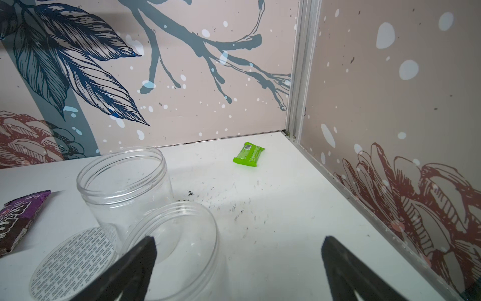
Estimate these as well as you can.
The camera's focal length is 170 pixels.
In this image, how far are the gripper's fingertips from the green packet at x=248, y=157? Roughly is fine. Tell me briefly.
approx 291 millimeters

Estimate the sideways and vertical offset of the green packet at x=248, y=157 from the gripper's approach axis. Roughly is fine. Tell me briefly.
It's 18 millimeters to the right and 100 millimeters down.

